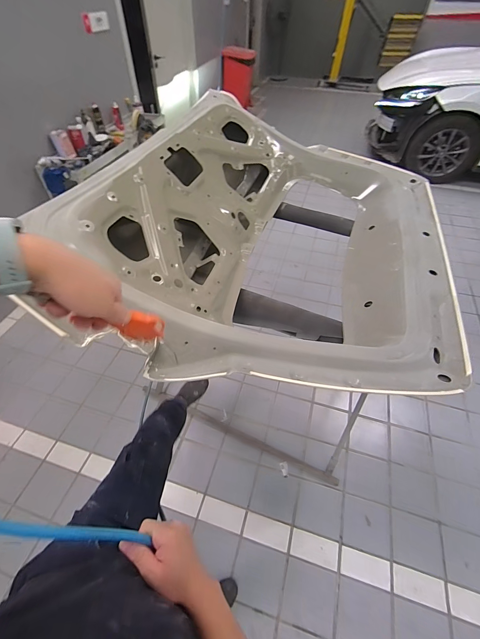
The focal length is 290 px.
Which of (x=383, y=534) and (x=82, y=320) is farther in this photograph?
(x=383, y=534)

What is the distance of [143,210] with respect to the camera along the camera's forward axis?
0.778 meters

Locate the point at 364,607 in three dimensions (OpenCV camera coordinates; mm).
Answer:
(507, 1170, 1165)

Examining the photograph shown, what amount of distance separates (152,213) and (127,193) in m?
0.080

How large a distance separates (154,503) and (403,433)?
4.905 ft

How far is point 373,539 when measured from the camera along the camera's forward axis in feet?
4.291

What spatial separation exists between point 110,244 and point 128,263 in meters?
0.059

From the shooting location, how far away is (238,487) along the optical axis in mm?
1410

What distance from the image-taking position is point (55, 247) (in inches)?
10.27

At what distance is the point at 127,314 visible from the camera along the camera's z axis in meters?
0.362

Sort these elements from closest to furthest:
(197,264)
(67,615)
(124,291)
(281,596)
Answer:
(67,615), (124,291), (197,264), (281,596)

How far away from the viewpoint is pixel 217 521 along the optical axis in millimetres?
1304

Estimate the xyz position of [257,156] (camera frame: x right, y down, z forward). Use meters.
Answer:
(0.074, -0.686, 1.260)

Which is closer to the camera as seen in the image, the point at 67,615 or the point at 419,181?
the point at 67,615

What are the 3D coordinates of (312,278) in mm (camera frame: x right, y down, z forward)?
(567, -316, 2310)

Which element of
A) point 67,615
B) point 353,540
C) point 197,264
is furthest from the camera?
point 353,540

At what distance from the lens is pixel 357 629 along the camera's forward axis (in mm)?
1126

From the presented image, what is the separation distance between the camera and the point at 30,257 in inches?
9.69

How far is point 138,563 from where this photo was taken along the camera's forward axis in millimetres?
374

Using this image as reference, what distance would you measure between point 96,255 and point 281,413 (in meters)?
1.373

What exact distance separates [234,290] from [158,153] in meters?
0.487

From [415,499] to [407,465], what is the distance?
16.5 centimetres

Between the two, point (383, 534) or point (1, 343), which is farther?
point (1, 343)
